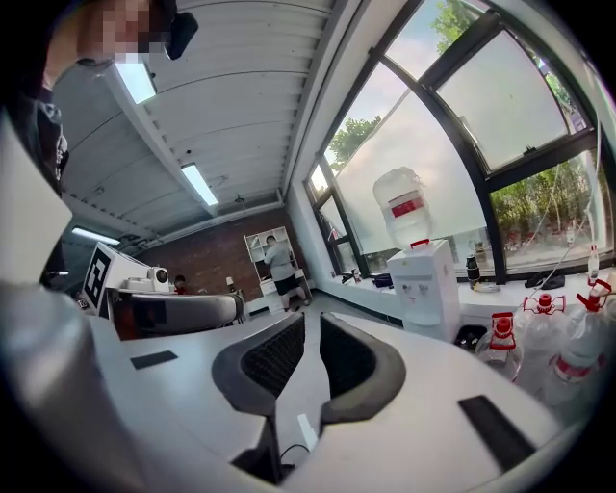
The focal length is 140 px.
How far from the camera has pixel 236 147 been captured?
184.0cm

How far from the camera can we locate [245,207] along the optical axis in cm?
357.2

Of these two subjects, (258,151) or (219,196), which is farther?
(219,196)

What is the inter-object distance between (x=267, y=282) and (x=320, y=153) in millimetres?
2683

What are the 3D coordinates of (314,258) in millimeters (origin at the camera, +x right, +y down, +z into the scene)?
(100, 295, 3178)

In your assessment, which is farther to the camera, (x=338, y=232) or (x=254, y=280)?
(x=254, y=280)

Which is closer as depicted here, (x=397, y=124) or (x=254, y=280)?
(x=397, y=124)

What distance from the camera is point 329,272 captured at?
293.9 centimetres

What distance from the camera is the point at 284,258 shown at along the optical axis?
2.86 m

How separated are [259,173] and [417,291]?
314.2cm

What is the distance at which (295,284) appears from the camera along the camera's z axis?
2985 mm

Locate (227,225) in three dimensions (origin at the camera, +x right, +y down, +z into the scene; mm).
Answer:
(-2111, -498, 3450)

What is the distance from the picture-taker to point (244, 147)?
6.321 ft

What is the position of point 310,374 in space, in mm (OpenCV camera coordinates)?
(7, 1171, 1069)

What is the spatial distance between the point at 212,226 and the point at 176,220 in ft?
2.98

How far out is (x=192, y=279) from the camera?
3.05 metres

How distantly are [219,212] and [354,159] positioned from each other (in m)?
3.35

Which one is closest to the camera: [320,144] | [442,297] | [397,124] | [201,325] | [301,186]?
[201,325]

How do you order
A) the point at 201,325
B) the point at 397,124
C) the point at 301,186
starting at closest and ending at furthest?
the point at 201,325
the point at 397,124
the point at 301,186

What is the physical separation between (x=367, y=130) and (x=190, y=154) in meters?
2.33

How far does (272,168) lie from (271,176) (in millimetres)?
268

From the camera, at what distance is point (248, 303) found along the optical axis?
3.32 metres

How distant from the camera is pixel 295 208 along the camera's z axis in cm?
337.2
